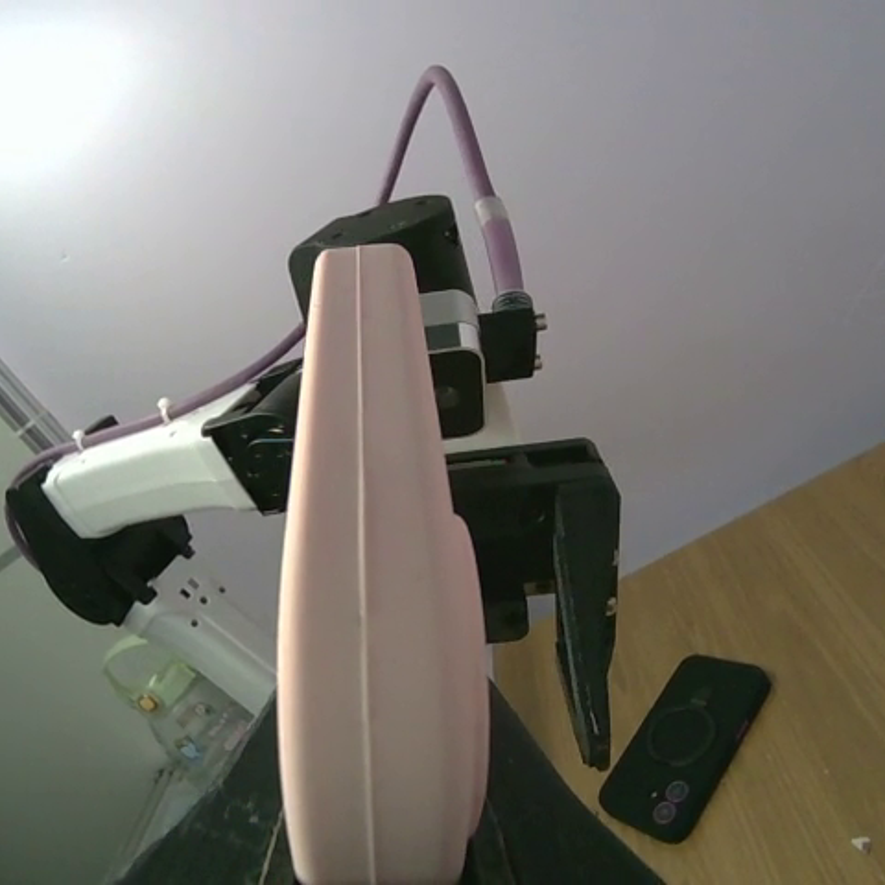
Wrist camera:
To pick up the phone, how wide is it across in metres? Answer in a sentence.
To grasp the phone, the gripper must open about 0.070 metres.
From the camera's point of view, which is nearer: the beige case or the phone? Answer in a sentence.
Looking at the beige case and the phone, the camera sits closer to the beige case.
